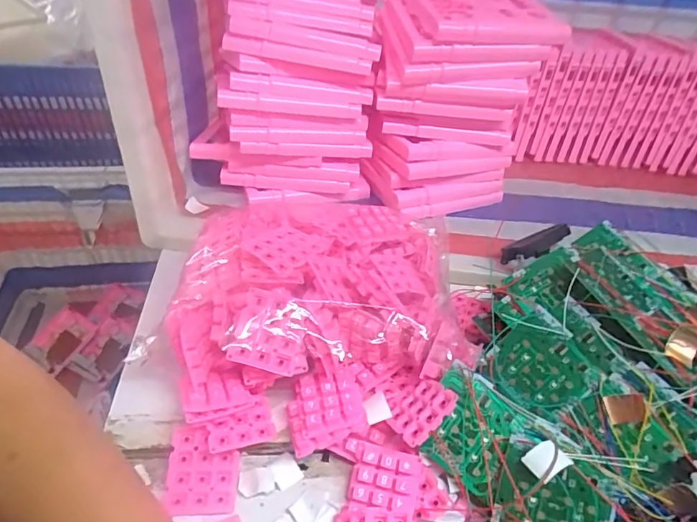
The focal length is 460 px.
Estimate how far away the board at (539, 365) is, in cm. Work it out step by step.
Endpoints: (509, 328), (570, 406)
True span ≈ 8.0 cm
Apparent span = sqrt((570 - 509)^2 + (406 - 328)^2) = 99 px
Distance from the camera = focal length * true span / apparent span = 460 * 8.0 / 99 = 37.2 cm
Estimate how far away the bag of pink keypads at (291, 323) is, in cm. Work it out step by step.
Endpoints: (172, 352), (478, 352)
True span ≈ 27.3 cm
Apparent span = 478 - 172 = 306 px
Distance from the camera = focal length * true span / apparent span = 460 * 27.3 / 306 = 41.0 cm
